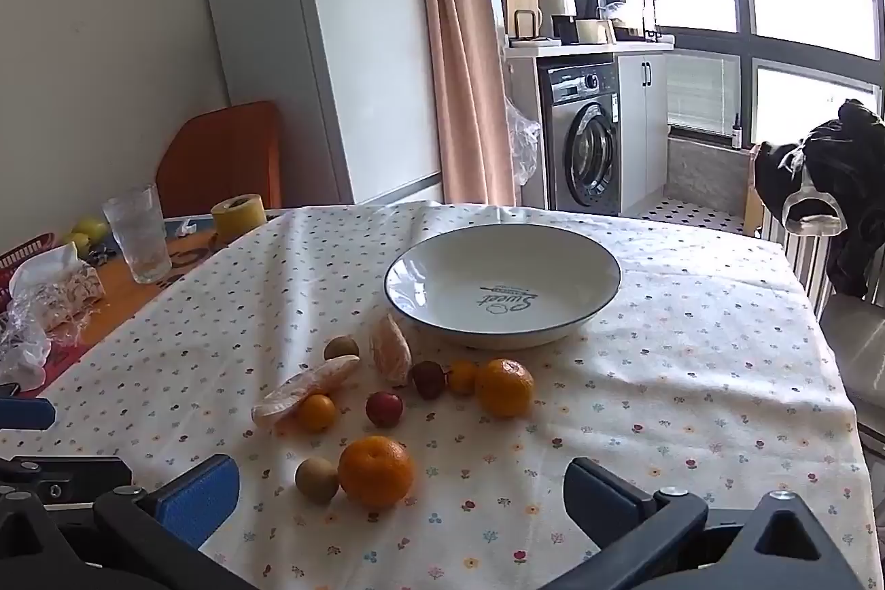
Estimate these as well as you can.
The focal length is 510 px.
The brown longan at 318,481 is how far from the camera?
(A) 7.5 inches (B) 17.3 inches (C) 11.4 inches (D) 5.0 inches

C

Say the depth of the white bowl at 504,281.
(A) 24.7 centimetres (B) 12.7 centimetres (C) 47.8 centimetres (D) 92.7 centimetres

C

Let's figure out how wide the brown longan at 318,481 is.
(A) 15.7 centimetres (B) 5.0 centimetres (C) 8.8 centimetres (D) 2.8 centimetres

D

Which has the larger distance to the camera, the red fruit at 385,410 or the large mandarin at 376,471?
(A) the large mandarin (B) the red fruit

B

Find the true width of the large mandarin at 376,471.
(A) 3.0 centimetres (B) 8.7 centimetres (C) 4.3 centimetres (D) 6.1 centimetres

C

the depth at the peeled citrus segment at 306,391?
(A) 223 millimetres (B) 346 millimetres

B

